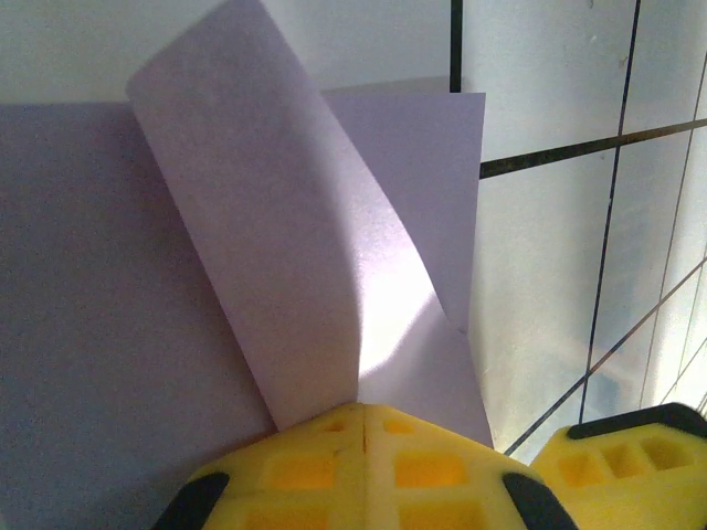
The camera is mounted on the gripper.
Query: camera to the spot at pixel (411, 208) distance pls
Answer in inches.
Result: Around 3.6 in.
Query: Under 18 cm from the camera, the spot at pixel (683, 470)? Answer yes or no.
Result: Yes.
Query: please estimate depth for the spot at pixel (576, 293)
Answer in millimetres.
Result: Around 163 mm.
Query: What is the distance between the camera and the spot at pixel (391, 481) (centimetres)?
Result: Around 6.3 cm.
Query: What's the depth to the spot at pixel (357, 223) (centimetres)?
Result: Around 8.0 cm.
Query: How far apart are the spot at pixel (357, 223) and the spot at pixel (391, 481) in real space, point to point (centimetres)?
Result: Around 4.3 cm.
